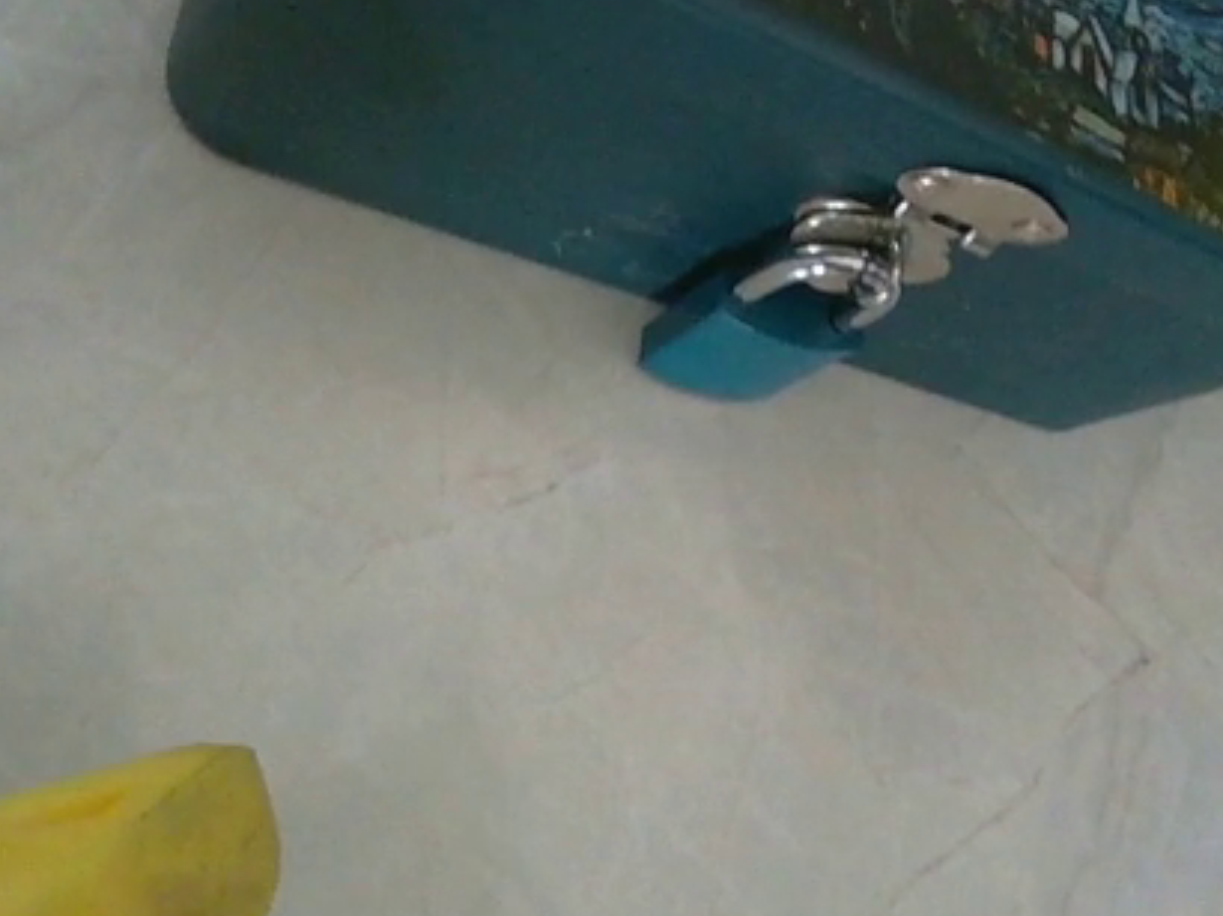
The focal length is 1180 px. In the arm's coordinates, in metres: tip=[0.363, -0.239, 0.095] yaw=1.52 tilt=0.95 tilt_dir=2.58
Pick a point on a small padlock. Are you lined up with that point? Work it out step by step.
Small padlock: pixel (735, 341)
Spot straight below the gripper: (464, 791)
Error right in the image ≈ 0.026 m
Error up in the image ≈ 0.060 m
Image right, in the arm's axes = (cos(yaw), sin(yaw)) = (cos(1.52), sin(1.52)) = (0.051, 0.999)
Image up, in the arm's axes = (-sin(yaw), cos(yaw)) = (-0.999, 0.051)
Move = error right × image right + error up × image up = 0.026 × (0.051, 0.999) + 0.060 × (-0.999, 0.051) = (-0.059, 0.029) m
New position = tip + move = (0.363, -0.239) + (-0.059, 0.029) = (0.304, -0.210) m
Distance to move = √((-0.059)² + 0.029²) = 0.066 m
Lined up (within 0.02 m)? 0.066 ≥ 0.02, so no
